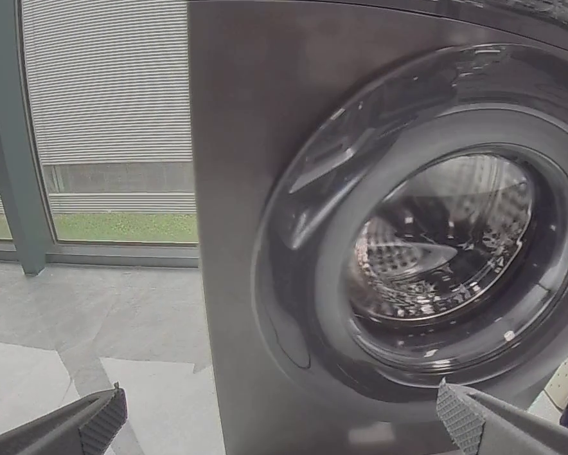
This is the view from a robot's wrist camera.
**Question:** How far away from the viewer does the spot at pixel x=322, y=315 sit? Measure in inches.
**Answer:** roughly 13.8 inches

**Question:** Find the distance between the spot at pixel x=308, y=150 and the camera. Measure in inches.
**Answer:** roughly 10.2 inches

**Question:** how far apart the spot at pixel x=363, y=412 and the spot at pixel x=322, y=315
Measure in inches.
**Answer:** roughly 7.2 inches

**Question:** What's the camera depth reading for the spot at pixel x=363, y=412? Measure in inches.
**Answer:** roughly 16.3 inches

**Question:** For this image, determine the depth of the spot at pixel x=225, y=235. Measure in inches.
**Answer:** roughly 13.1 inches

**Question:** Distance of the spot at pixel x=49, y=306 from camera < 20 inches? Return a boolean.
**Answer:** false

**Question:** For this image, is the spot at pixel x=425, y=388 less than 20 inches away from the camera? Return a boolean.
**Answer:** true

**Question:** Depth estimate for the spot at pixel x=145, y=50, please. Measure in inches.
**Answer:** roughly 35.1 inches

